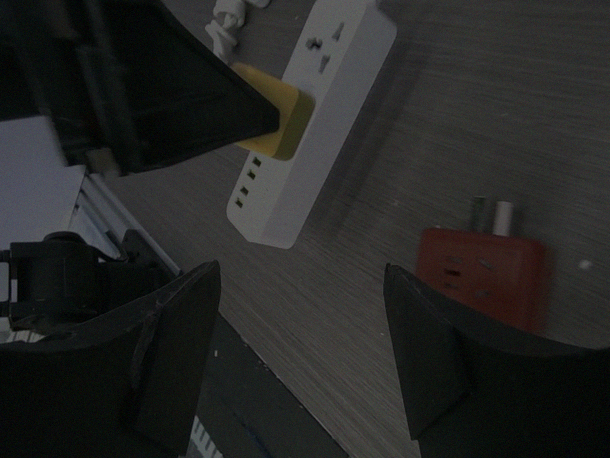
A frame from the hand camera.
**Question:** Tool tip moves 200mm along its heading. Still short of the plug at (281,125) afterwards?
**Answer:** No.

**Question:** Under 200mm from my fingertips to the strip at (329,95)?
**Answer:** Yes.

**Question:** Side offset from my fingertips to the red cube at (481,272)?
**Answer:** Right: 82mm.

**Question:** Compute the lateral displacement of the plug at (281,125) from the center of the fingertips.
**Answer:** Left: 11mm.

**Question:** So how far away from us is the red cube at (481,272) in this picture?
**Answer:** About 168mm.

